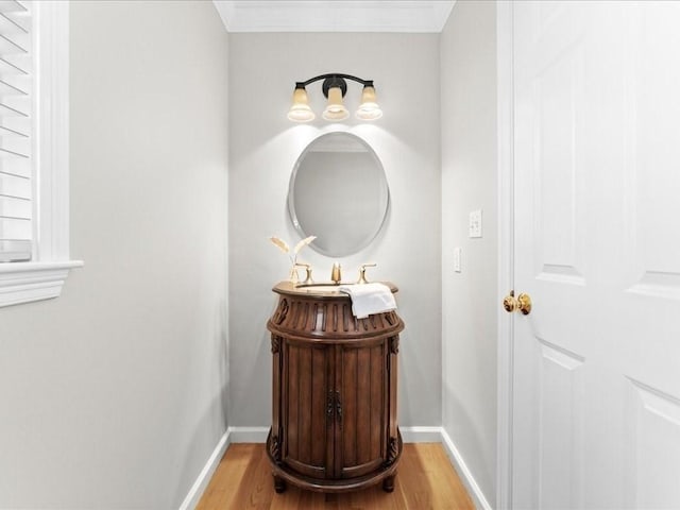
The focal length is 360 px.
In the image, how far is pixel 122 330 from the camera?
106 centimetres

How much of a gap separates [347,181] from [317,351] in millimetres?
1004

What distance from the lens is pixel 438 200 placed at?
210 centimetres

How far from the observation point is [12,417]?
27.7 inches

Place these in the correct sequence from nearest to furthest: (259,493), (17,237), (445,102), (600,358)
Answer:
(17,237) → (600,358) → (259,493) → (445,102)

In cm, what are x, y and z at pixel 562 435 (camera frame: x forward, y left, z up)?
(105, -65, -53)

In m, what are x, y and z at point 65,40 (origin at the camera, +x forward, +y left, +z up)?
(0.82, 0.62, 0.49)

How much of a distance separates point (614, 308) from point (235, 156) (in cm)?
189

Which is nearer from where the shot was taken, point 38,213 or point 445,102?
point 38,213

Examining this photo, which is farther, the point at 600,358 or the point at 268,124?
the point at 268,124

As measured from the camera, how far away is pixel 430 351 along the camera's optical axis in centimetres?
212

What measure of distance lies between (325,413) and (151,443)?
66cm

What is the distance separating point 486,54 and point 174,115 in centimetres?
127

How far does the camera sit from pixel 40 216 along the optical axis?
755mm

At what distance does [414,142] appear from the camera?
2090 millimetres

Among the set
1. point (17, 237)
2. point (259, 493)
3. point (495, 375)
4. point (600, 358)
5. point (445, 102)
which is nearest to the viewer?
point (17, 237)

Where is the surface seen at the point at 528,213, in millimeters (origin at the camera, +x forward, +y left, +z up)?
(1215, -638, 142)

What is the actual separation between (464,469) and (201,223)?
172 cm

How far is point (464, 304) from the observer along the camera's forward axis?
1756 millimetres

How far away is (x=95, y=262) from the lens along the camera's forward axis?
0.94 m

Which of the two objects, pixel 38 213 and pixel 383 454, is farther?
pixel 383 454

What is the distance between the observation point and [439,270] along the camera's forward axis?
2.11 metres

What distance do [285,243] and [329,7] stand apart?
1357 mm
